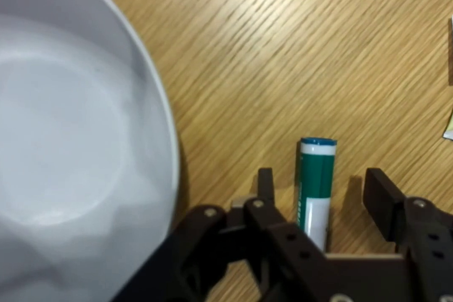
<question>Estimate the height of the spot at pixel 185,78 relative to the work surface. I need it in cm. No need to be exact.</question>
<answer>0 centimeters</answer>
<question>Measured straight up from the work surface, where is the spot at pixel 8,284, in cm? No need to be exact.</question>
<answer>3 centimeters</answer>
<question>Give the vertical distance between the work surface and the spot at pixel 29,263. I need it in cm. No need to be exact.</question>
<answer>2 centimeters</answer>
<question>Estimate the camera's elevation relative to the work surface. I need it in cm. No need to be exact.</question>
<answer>17 centimeters</answer>
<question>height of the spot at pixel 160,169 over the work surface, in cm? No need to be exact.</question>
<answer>3 centimeters</answer>
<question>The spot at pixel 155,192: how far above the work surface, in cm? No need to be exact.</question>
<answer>3 centimeters</answer>
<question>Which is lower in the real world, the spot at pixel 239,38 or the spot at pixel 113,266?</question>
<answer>The spot at pixel 239,38</answer>
